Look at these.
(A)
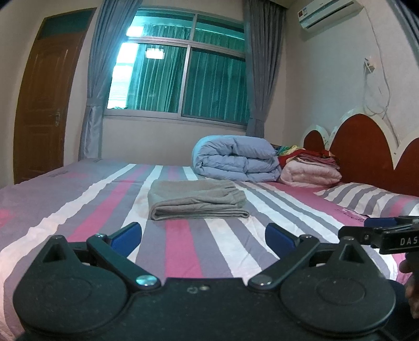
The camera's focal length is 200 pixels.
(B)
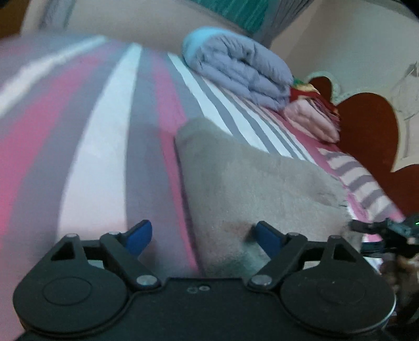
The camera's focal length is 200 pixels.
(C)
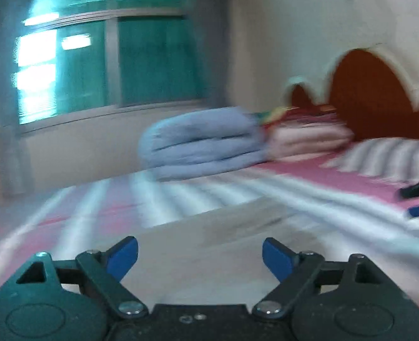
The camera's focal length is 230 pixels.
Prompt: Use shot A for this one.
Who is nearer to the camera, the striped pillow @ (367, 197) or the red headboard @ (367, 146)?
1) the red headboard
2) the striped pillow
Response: 2)

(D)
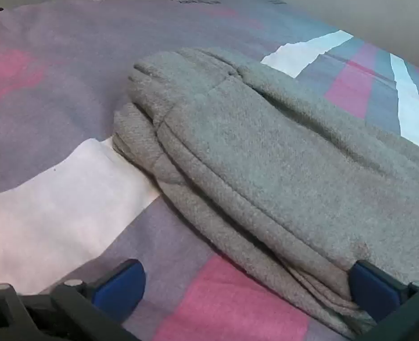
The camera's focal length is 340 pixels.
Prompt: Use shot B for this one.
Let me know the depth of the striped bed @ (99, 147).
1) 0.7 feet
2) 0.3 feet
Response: 1)

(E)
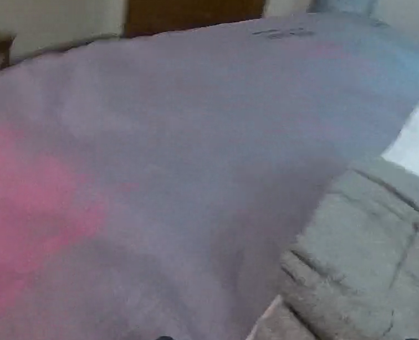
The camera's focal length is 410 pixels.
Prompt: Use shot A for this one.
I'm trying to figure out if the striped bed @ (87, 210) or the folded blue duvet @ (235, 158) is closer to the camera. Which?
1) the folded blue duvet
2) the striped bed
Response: 2)

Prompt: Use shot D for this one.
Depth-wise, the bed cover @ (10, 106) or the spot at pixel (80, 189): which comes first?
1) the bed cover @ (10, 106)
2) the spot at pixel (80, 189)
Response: 2)

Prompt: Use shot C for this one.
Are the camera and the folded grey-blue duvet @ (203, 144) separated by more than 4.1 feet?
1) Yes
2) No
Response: 2)

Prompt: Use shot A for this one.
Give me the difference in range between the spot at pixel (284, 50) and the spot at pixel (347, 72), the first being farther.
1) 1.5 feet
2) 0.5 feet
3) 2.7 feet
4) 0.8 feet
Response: 3)

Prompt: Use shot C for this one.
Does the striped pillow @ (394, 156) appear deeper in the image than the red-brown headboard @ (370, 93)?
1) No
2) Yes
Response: 1)

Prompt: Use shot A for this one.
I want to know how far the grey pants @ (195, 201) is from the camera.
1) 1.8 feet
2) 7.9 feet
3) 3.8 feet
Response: 1)

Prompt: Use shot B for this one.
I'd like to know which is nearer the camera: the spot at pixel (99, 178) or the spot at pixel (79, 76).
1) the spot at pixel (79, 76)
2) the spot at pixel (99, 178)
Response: 2)

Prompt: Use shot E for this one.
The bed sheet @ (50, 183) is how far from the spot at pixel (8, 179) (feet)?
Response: 0.1 feet.

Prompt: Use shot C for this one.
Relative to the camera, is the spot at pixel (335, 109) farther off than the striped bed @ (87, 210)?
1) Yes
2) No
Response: 1)

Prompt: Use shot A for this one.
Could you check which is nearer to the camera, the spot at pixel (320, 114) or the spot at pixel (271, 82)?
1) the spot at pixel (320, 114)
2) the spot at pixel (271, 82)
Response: 1)

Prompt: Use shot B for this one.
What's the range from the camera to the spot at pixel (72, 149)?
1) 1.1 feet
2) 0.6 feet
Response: 2)

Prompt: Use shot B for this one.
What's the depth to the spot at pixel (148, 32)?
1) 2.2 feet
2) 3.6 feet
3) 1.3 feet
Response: 2)

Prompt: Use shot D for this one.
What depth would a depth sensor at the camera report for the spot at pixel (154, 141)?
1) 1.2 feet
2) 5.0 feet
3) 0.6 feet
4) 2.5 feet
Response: 3)

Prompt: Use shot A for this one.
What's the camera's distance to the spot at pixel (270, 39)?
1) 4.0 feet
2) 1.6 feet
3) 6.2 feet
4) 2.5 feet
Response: 3)

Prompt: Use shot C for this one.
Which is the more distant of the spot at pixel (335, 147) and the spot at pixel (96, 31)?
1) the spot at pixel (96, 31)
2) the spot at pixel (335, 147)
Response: 1)

